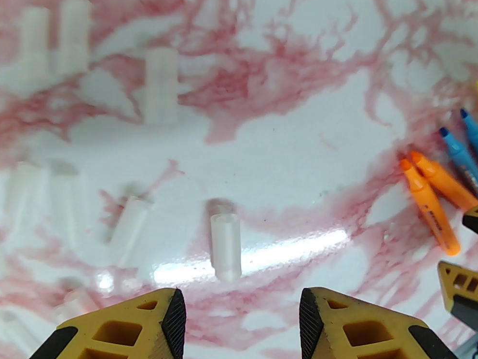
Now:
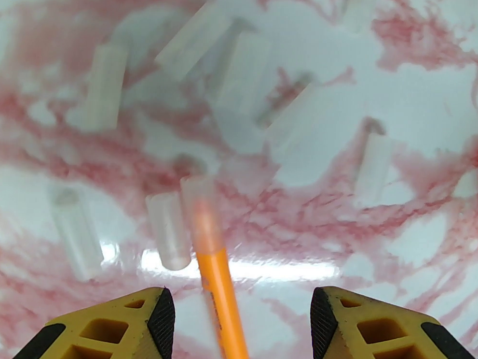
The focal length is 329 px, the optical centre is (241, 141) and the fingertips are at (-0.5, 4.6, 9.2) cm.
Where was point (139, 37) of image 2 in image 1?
out of view
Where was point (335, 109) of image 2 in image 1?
[170, 207]
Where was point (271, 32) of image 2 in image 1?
[82, 160]
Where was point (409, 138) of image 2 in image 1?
[276, 199]
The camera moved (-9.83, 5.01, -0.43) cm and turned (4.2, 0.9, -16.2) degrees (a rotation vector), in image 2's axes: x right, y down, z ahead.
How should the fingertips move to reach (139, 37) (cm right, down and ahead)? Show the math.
In image 1: out of view, so can't triangulate
Depth by eye: about 13.8 cm
Right of the camera: about -4.6 cm
Down from the camera: about -4.7 cm
From the fingertips = (right, down, depth) - fingertips = (-4.6, -4.7, 13.8) - (-0.5, 4.6, 9.2) = (-4.1, -9.3, 4.6) cm
Between the fingers? no
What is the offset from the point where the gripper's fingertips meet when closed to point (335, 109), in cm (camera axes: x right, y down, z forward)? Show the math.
In image 1: (170, 207)
Lens distortion: small
Corrected for the turn = (170, 207) rotated by (-4.2, -0.9, 16.2) degrees = (144, 209)
Disparity in x = 144 - 335 = -191 px
Pixels from centre = 144 - 241 = -97 px
Depth = (focal length * move right - pixels from centre * move ahead) / disparity = (329 * (-9.83) - (-97) * (-0.43)) / (-191) = (-3234.07 - 41.71) / (-191) = -3275.78 / (-191) = 17.2 cm
Right of the camera: about 5.1 cm
Down from the camera: about -1.7 cm
From the fingertips = (right, down, depth) - fingertips = (5.1, -1.7, 17.2) - (-0.5, 4.6, 9.2) = (5.6, -6.3, 8.0) cm
Between the fingers? no
